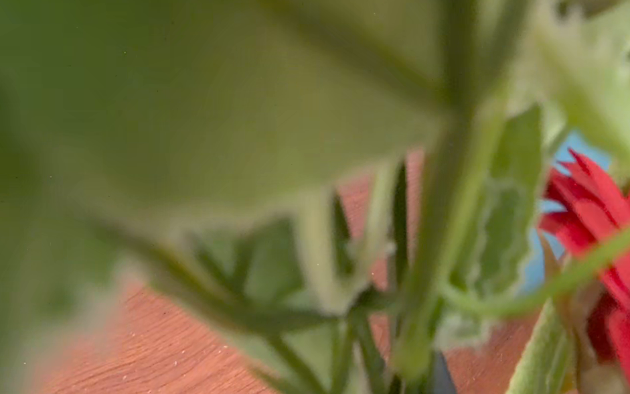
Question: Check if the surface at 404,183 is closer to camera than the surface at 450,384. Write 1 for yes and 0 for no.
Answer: 1

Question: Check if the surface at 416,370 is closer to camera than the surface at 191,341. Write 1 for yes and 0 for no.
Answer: 1

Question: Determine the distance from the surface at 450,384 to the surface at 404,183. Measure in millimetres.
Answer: 42

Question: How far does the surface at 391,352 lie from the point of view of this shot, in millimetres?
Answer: 76

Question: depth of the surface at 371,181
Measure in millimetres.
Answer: 61

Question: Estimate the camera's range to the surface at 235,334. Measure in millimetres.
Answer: 70

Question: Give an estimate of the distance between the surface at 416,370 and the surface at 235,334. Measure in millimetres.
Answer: 28

